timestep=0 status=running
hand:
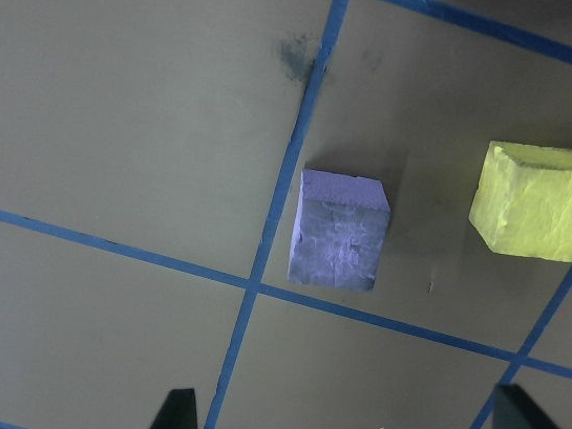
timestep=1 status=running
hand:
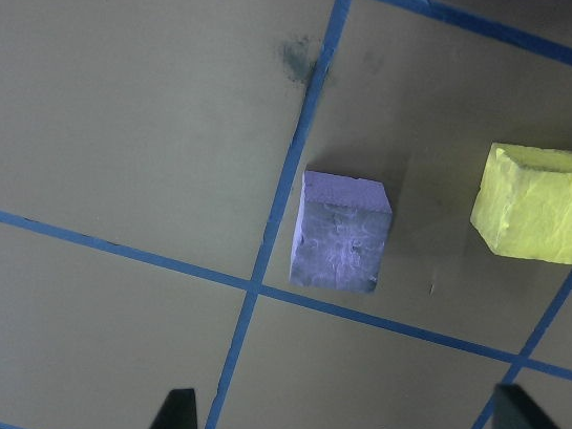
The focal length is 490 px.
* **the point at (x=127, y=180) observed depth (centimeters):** 37.1
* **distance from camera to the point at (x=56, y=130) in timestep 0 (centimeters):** 36.0
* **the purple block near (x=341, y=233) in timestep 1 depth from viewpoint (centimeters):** 31.3
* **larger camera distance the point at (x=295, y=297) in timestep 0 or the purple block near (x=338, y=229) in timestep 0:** point at (x=295, y=297) in timestep 0
